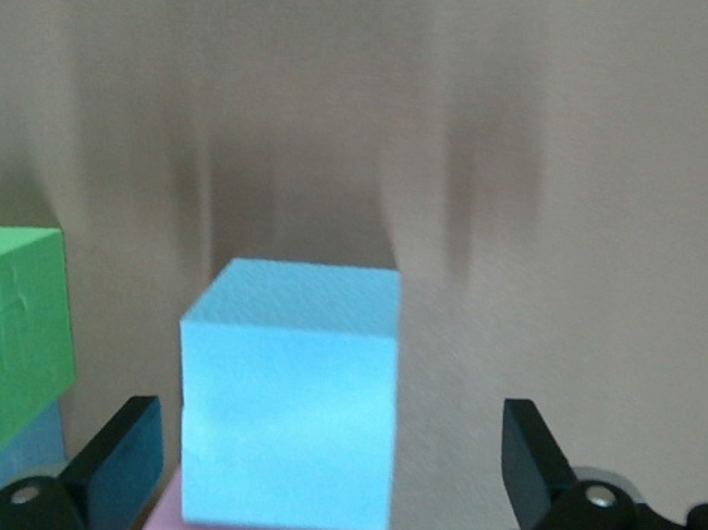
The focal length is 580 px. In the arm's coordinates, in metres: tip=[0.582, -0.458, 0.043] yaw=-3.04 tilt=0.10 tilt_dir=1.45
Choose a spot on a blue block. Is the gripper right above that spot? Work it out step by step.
Blue block: pixel (292, 394)
Where the gripper would land: (332, 432)
Offset right in the picture ≈ -0.008 m
Offset up in the picture ≈ 0.019 m
Picture right, in the arm's axes = (cos(yaw), sin(yaw)) = (cos(-3.04), sin(-3.04)) = (-0.995, -0.101)
Picture up, in the arm's axes = (-sin(yaw), cos(yaw)) = (0.101, -0.995)
Move = offset right × picture right + offset up × picture up = -0.008 × (-0.995, -0.101) + 0.019 × (0.101, -0.995) = (0.010, -0.018) m
New position = tip + move = (0.582, -0.458) + (0.010, -0.018) = (0.592, -0.476) m
Length of the move = √(0.010² + (-0.018)²) = 0.021 m
Lined up (within 0.02 m)? 0.021 ≥ 0.02, so no
